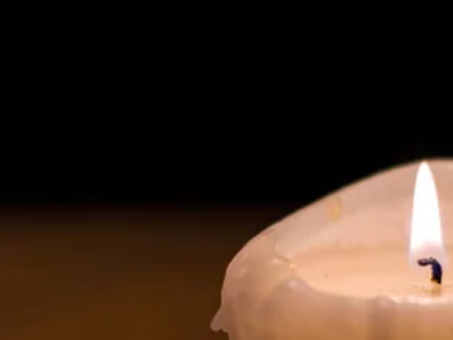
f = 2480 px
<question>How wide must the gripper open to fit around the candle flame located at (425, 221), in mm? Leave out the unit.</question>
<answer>6</answer>
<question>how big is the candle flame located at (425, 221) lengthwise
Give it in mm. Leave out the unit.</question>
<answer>18</answer>
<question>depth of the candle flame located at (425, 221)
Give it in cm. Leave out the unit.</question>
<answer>48.5</answer>
